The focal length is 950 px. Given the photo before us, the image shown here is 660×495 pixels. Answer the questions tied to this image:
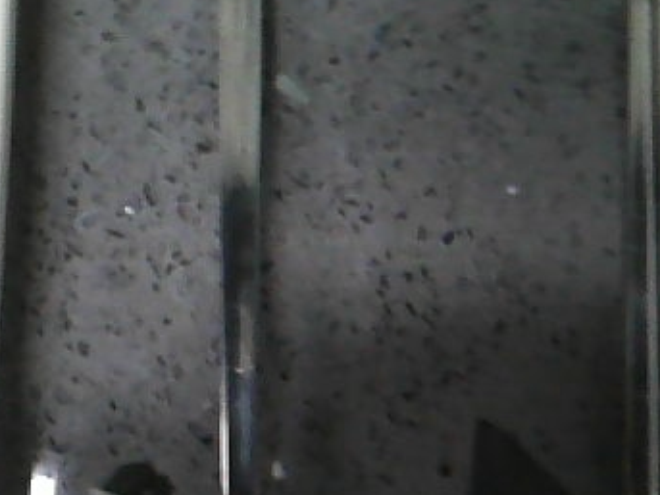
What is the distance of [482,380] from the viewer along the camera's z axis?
0.570 ft

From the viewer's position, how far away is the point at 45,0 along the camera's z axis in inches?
6.97

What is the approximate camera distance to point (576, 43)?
0.179 metres

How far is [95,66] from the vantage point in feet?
0.578

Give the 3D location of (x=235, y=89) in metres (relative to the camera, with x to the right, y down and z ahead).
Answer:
(-0.017, -0.029, 0.176)

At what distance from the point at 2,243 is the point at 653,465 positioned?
123 millimetres

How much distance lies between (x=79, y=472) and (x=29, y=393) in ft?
0.056

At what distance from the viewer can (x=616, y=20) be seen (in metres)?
0.179

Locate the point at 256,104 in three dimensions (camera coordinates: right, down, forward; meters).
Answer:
(-0.013, -0.026, 0.175)

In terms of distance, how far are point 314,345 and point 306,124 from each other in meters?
0.041

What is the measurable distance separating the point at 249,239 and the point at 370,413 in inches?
1.52

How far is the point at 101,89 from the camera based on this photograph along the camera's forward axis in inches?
6.93

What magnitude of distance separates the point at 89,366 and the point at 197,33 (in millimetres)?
65

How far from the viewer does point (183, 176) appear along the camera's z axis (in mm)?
175

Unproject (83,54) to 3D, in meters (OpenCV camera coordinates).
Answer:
(-0.046, -0.036, 0.176)

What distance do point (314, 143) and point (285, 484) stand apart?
63mm

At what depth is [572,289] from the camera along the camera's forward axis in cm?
17.5

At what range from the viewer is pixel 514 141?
177 mm
